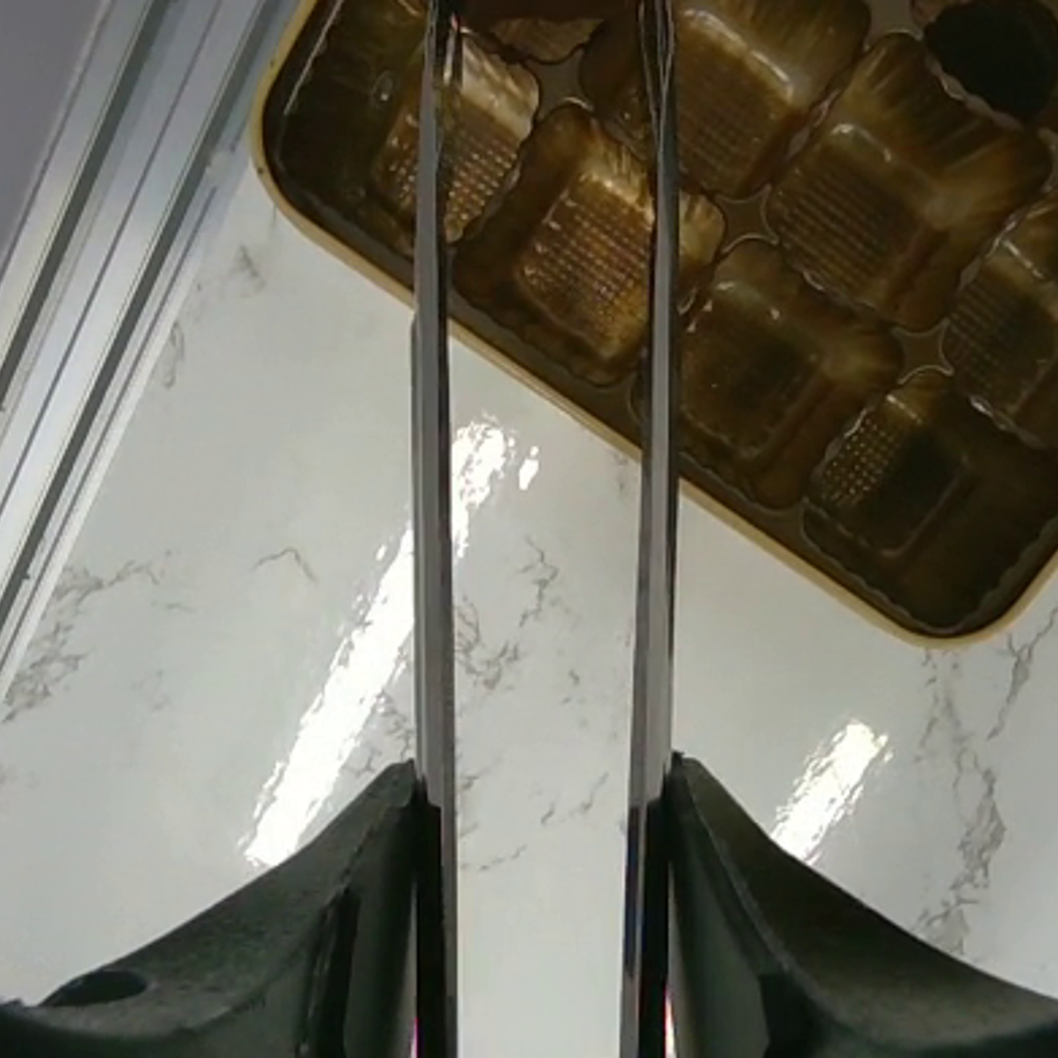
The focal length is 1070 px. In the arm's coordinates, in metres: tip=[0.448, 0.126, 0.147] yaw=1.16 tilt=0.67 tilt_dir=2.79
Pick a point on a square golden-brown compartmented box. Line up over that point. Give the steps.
Square golden-brown compartmented box: at (937, 350)
Spot straight below the gripper: (574, 621)
Gap right in the picture ≈ 0.072 m
Gap up in the picture ≈ 0.064 m
Picture right, in the arm's axes = (cos(yaw), sin(yaw)) = (cos(1.16), sin(1.16)) = (0.399, 0.917)
Picture up, in the arm's axes = (-sin(yaw), cos(yaw)) = (-0.917, 0.399)
Move = gap right · picture right + gap up · picture up = 0.072 · (0.399, 0.917) + 0.064 · (-0.917, 0.399) = (-0.030, 0.092) m
New position = tip + move = (0.448, 0.126) + (-0.030, 0.092) = (0.418, 0.218) m
Distance to move = √((-0.030)² + 0.092²) = 0.097 m
Lined up before the move (within 0.02 m)? 0.097 ≥ 0.02, so no
